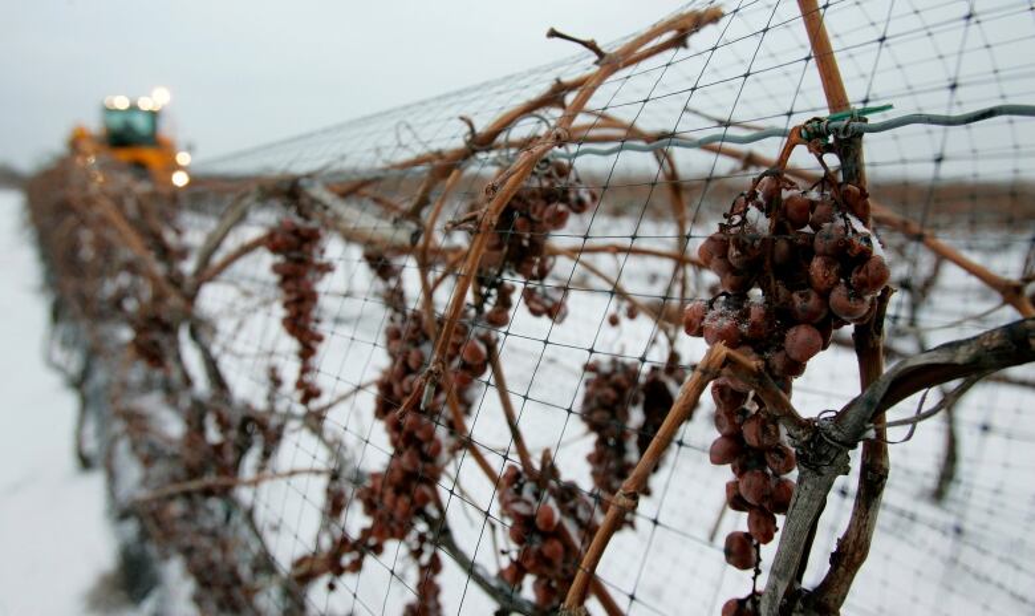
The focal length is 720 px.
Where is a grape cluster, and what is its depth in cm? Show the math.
Position in the image: (779, 329)
Opposite edges: (723, 612), (807, 190)
Span in pixels = √((807 − 723)² + (612 − 190)²) = 430 px
Physical span ≈ 19.9 cm
Depth = focal length × physical span ÷ span in pixels = 720 × 19.9 ÷ 430 = 33.3 cm
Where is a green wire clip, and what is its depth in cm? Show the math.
Position in the image: (839, 117)
Opposite edges: (802, 133), (893, 105)
Span in pixels = √((893 − 802)² + (133 − 105)²) = 95 px
Physical span ≈ 4.6 cm
Depth = focal length × physical span ÷ span in pixels = 720 × 4.6 ÷ 95 = 34.9 cm
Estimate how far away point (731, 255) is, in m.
0.336
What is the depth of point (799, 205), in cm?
32.7
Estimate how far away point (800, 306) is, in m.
0.318
